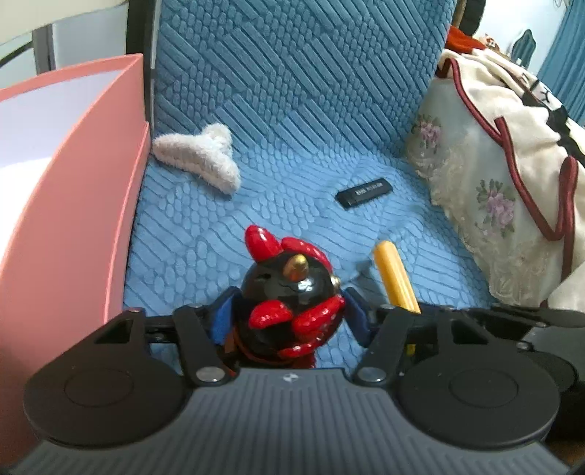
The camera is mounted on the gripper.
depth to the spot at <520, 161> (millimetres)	217
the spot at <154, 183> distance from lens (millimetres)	258
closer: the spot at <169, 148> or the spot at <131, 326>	spot at <131, 326>
